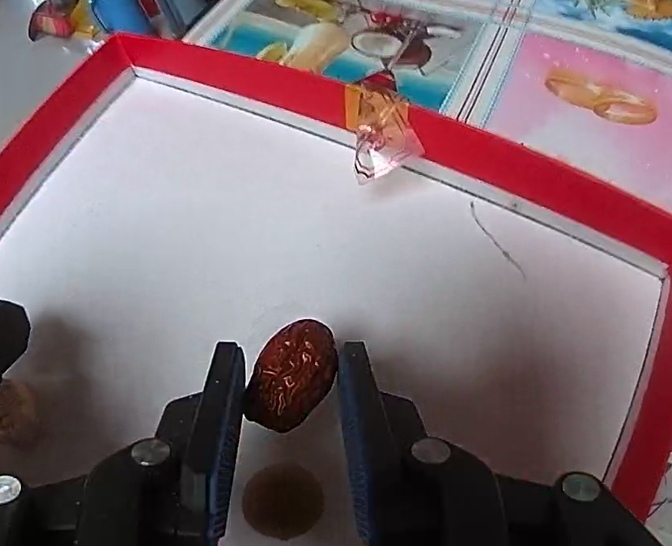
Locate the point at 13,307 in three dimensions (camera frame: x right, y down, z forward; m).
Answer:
(-0.096, 0.012, 0.127)

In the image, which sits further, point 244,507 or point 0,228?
point 0,228

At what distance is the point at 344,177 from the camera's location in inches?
7.10

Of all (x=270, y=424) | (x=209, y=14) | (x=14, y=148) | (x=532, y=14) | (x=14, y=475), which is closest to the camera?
(x=270, y=424)

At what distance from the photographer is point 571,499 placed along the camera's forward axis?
7.0 centimetres

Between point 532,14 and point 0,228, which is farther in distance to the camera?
point 532,14

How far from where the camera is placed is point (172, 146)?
0.20 m

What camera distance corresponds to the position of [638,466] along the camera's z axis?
0.11m

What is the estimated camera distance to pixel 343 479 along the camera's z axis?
0.14 meters

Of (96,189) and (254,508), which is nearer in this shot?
(254,508)

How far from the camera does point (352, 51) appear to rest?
22.2 centimetres

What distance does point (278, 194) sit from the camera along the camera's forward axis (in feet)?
0.59

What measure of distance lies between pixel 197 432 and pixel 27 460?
0.352 feet

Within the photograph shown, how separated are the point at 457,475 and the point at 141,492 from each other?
0.05 m

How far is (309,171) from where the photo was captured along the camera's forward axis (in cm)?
18.4

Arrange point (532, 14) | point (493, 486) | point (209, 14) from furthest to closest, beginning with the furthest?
1. point (209, 14)
2. point (532, 14)
3. point (493, 486)

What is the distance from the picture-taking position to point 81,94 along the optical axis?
19.8 centimetres

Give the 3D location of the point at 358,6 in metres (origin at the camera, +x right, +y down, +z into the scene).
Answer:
(0.014, -0.140, 0.237)

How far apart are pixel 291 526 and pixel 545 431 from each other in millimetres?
77

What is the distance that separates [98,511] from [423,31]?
23.7 centimetres

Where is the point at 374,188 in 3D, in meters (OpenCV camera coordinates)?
(0.014, -0.030, 0.177)

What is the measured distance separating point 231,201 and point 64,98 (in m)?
0.10

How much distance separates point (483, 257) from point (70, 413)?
150 millimetres
